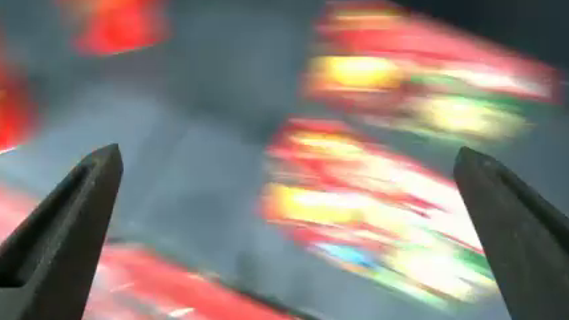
point (473, 73) depth (from camera):
40.8 centimetres
range to point (435, 194):
32.7 centimetres
camera depth of point (551, 23):
43.5 centimetres
